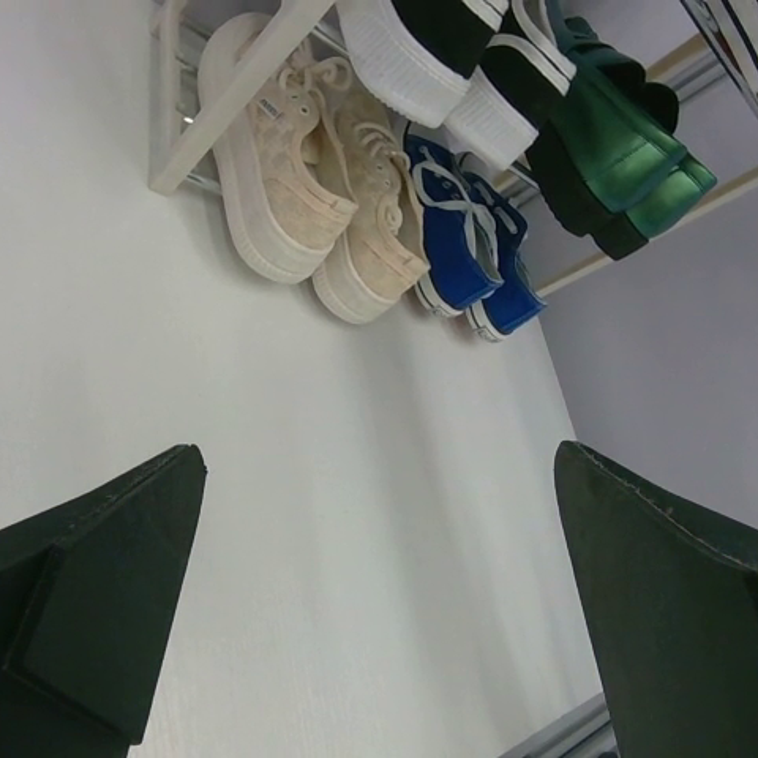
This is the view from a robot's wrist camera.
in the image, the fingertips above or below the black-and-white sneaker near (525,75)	below
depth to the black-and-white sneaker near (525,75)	0.397 m
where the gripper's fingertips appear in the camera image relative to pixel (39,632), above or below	above
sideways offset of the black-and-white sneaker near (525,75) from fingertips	0.094 m to the right
